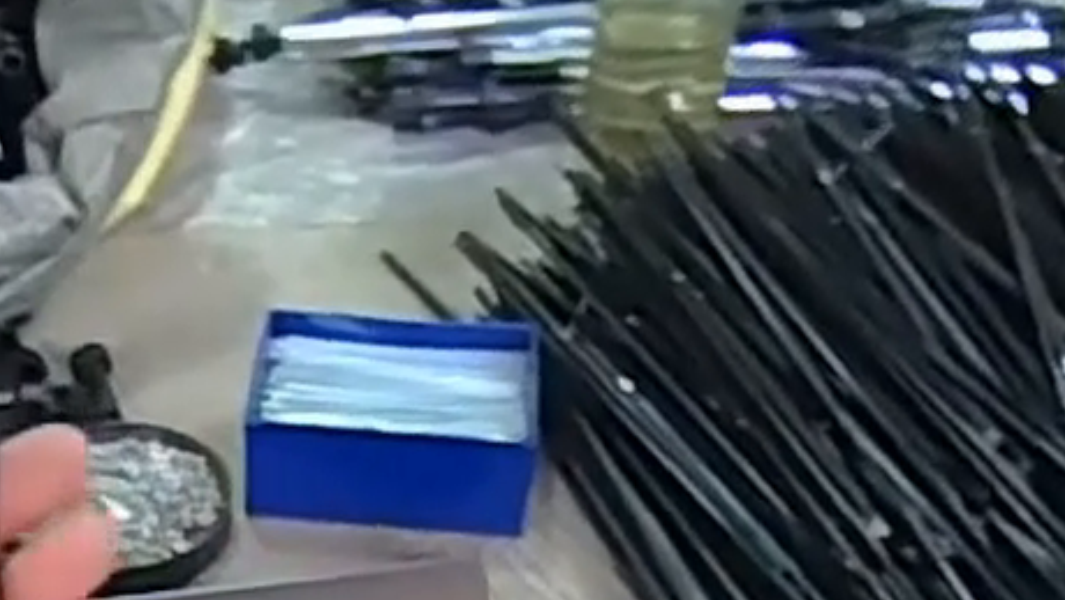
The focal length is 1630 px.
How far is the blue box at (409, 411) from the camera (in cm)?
63.7
